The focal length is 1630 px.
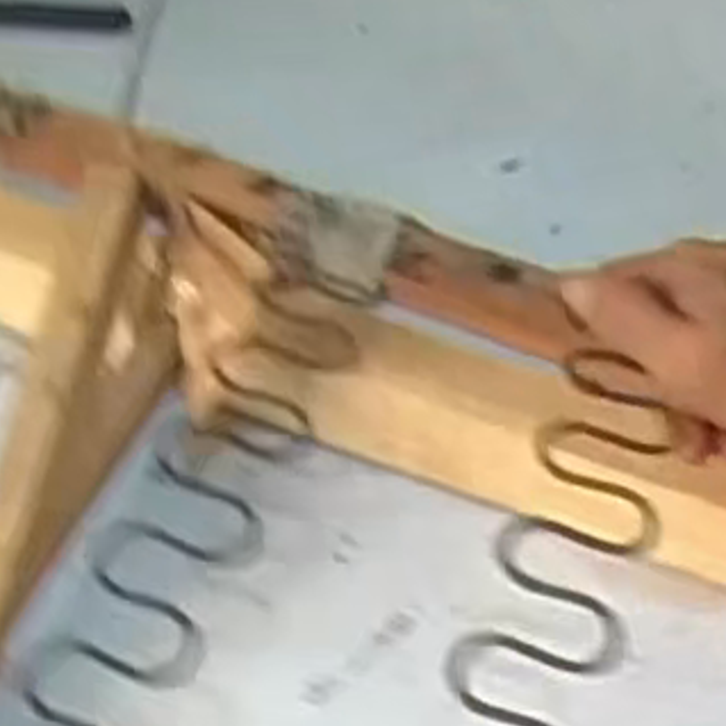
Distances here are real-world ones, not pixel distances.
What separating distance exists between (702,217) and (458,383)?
0.242 meters

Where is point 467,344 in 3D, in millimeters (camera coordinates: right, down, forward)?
(42, -7, 663)

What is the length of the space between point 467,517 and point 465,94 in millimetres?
265

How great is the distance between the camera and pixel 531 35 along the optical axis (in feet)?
3.022

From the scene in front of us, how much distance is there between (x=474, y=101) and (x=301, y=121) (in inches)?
3.69

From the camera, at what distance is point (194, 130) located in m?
0.897

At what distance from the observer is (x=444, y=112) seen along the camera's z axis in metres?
0.885

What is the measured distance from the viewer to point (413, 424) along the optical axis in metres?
0.715

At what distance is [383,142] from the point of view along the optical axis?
871 mm

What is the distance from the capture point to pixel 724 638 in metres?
0.696

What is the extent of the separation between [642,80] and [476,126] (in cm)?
9.3

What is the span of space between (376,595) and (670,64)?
36.0 centimetres

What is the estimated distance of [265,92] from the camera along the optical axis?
0.875 m

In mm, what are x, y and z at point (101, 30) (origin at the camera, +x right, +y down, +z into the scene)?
(-146, -185, 918)

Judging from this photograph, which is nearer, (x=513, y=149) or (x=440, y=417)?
(x=440, y=417)

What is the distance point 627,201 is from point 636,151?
0.095 feet

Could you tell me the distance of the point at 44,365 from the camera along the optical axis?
0.658 metres

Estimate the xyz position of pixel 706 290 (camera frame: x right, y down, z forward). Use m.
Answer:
(0.122, -0.025, 0.593)

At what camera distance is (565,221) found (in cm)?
85.4

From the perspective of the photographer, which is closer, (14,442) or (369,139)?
(14,442)
